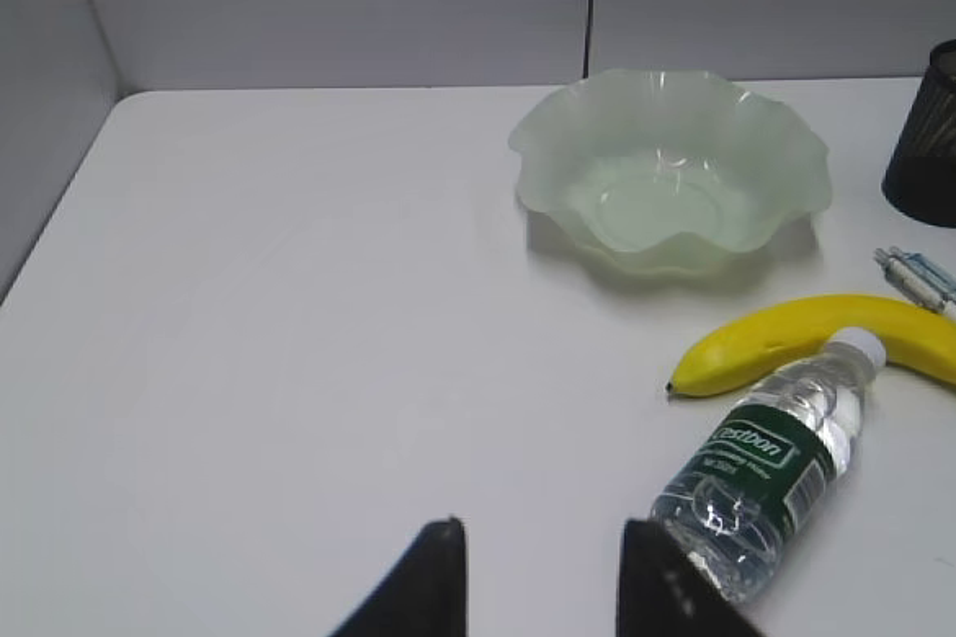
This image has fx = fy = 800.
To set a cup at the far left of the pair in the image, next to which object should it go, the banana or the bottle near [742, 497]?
the bottle
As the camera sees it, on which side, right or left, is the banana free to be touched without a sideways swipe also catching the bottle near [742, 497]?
right
